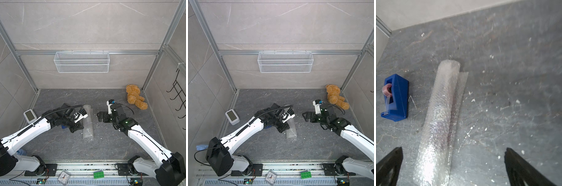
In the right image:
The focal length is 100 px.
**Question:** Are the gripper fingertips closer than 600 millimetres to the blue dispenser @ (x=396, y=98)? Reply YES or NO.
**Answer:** YES

